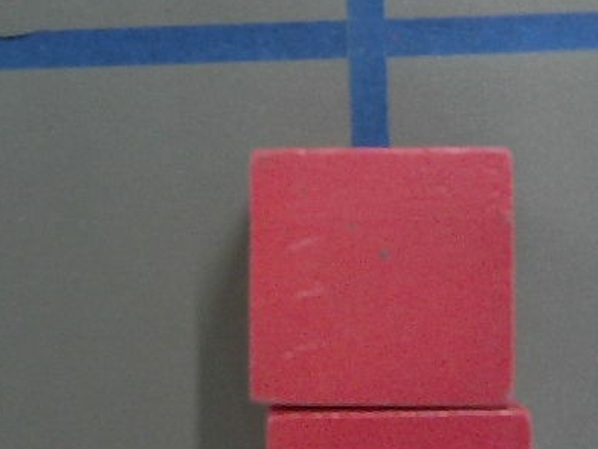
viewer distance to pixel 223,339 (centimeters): 18.5
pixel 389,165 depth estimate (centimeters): 13.6
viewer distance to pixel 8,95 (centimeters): 18.8
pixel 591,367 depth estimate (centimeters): 18.4
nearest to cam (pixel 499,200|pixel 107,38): pixel 499,200
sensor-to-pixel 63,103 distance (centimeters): 18.7
